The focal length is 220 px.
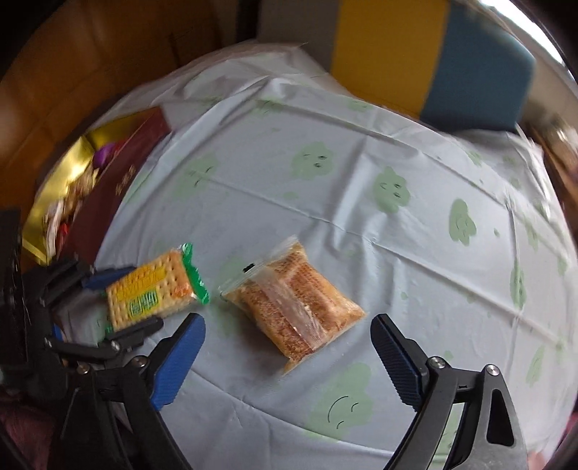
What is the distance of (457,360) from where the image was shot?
0.458ft

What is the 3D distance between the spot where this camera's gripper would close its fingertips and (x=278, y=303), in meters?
0.017

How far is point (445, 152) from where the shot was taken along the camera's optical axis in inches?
9.70

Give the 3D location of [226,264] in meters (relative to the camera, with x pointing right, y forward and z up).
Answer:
(-0.052, 0.185, -0.010)

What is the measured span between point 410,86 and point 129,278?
3.028 ft

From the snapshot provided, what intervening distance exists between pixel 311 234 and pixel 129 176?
243 mm

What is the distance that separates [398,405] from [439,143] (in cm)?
35.2

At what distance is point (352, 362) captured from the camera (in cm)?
14.9

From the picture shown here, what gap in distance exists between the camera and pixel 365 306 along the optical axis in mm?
169

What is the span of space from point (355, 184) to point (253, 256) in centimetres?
12.9

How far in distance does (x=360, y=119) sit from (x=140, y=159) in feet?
1.039

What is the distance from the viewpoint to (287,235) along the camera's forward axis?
19.6 cm

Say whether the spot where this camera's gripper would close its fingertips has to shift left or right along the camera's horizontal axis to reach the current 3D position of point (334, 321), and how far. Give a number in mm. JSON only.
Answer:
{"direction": "right", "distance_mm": 31}

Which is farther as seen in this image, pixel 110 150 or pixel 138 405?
pixel 110 150

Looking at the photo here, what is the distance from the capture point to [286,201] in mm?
211

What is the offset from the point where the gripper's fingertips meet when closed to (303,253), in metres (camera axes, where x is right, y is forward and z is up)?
(0.011, 0.035, 0.036)

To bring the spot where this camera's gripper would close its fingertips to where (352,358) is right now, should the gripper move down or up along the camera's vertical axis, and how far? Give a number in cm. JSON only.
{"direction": "down", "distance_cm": 4.4}

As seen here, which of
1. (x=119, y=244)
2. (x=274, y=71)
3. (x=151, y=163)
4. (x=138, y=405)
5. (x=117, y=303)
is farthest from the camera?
(x=274, y=71)

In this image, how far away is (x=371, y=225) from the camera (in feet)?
0.654

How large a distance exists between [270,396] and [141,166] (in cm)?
31.0

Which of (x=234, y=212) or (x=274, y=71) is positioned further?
(x=274, y=71)

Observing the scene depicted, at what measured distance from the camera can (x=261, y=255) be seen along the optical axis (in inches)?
7.42

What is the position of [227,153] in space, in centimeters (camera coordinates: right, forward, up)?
(-7.2, 24.2, 11.9)

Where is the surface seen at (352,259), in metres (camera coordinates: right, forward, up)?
(0.056, 0.186, -0.006)

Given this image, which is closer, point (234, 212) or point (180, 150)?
point (234, 212)

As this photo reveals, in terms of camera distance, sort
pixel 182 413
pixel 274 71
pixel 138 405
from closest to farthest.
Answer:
pixel 138 405
pixel 182 413
pixel 274 71

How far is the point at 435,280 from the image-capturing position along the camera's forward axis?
0.175m
